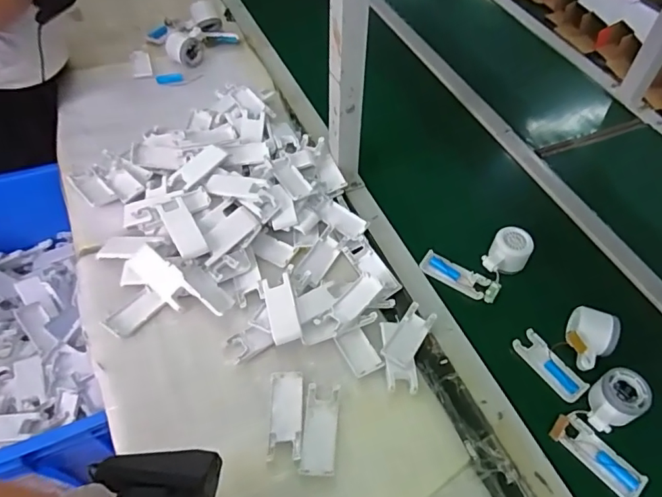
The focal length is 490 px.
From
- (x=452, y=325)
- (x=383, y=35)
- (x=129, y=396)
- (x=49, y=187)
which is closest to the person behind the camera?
(x=129, y=396)

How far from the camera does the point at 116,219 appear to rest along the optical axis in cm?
76.8

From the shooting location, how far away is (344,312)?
65.4 centimetres

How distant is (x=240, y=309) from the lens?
26.72 inches

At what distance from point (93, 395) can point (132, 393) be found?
6.63 inches

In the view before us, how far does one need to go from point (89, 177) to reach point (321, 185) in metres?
0.369

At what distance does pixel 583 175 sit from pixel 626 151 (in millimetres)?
95

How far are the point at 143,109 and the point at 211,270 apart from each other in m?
0.436

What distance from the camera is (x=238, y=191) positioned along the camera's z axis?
29.11 inches

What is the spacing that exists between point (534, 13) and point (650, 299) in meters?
0.918

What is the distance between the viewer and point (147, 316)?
67.2cm

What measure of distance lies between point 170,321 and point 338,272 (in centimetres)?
23.7

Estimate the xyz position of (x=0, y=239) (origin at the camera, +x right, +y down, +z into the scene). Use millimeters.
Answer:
(-617, -17, 974)

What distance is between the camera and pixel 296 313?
25.60 inches

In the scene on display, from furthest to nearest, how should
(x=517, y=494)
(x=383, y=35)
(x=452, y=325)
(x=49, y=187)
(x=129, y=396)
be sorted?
(x=383, y=35) > (x=49, y=187) > (x=452, y=325) > (x=129, y=396) > (x=517, y=494)

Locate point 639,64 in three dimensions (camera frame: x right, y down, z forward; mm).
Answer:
(649, -387, 975)

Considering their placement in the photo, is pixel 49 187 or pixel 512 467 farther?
pixel 49 187

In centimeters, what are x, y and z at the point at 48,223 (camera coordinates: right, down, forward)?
(-53.6, -4.7, 98.1)

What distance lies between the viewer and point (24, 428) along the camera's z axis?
721 mm

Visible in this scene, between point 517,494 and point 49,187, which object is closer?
point 517,494

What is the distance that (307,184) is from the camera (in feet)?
2.560

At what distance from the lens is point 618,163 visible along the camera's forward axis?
950 millimetres

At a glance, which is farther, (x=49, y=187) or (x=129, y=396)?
(x=49, y=187)
